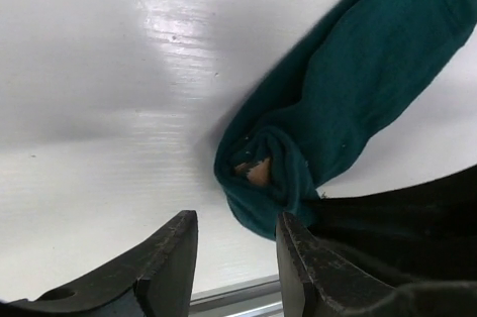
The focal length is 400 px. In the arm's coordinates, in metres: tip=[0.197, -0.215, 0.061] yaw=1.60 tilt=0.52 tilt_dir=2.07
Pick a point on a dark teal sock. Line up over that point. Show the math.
Dark teal sock: pixel (384, 42)
Going straight down, the gripper lands at: (185, 145)
Offset right in the image ~ 0.107 m
Offset up in the image ~ 0.035 m
Image right, in the arm's axes = (cos(yaw), sin(yaw)) = (cos(1.60), sin(1.60)) = (-0.029, 1.000)
Image up, in the arm's axes = (-sin(yaw), cos(yaw)) = (-1.000, -0.029)
Move = offset right * image right + offset up * image up = 0.107 * (-0.029, 1.000) + 0.035 * (-1.000, -0.029) = (-0.038, 0.106) m
New position = tip + move = (0.197, -0.215) + (-0.038, 0.106) = (0.159, -0.109) m
Length of the move = sqrt((-0.038)**2 + 0.106**2) = 0.113 m
Lined up before moving (within 0.02 m)? 0.113 >= 0.02, so no
